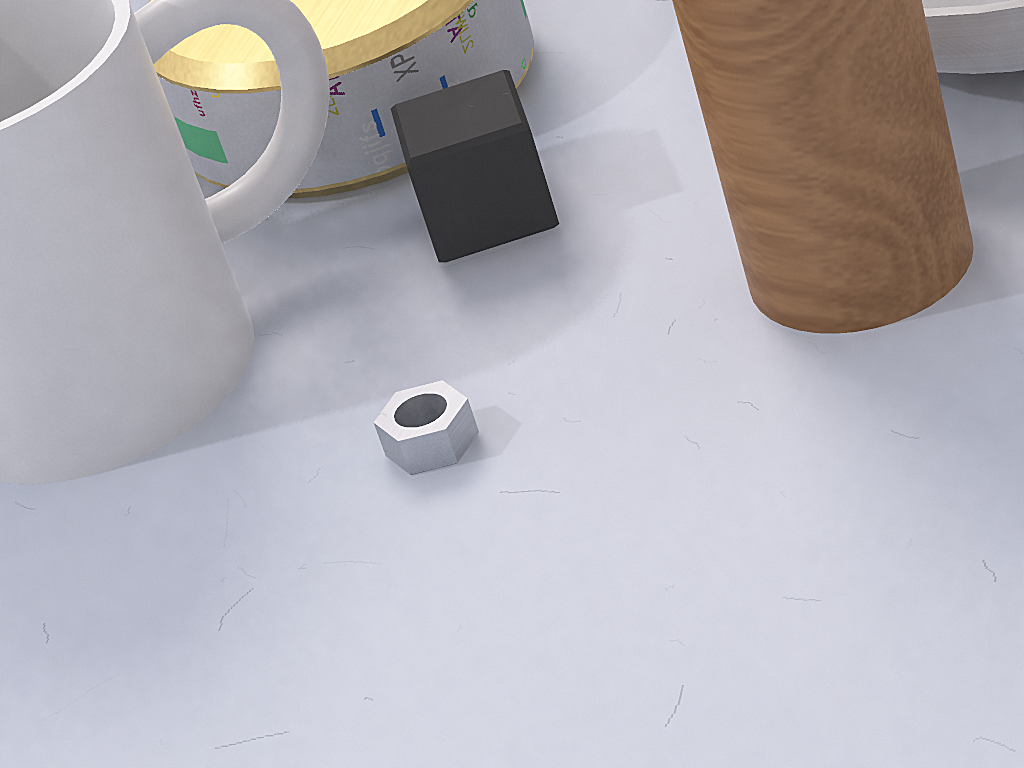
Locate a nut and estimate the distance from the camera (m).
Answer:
[426, 427], 0.570 m

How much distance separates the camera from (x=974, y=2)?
2.133 ft

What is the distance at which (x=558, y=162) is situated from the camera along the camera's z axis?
2.134 feet

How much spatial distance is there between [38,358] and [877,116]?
167mm

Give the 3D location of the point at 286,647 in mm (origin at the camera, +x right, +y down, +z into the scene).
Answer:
(-40, 47, 542)

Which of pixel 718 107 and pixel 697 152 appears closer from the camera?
pixel 718 107

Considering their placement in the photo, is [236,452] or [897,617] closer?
[897,617]

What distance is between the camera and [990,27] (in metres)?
0.59

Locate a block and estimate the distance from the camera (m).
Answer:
[474, 166], 0.617 m

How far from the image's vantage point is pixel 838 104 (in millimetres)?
544

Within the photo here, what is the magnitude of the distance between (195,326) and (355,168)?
71 millimetres

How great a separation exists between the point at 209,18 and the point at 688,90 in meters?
0.11

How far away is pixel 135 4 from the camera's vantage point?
765 mm

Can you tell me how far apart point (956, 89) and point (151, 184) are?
0.17 metres

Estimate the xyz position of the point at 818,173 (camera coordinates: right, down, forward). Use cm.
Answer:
(5.6, -3.8, 55.2)

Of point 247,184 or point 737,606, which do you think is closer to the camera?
point 737,606

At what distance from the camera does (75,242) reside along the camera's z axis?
1.886 feet

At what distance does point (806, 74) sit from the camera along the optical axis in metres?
0.54

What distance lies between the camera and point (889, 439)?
21.42 inches
